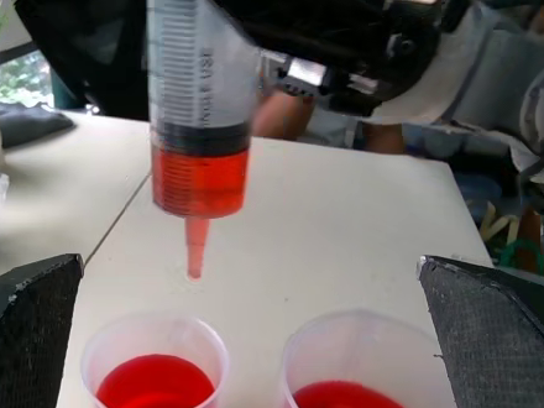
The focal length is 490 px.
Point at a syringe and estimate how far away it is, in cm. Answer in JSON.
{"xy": [202, 64], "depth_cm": 16.3}
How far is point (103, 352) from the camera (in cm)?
26.8
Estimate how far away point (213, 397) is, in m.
0.229
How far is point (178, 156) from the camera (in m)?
0.184
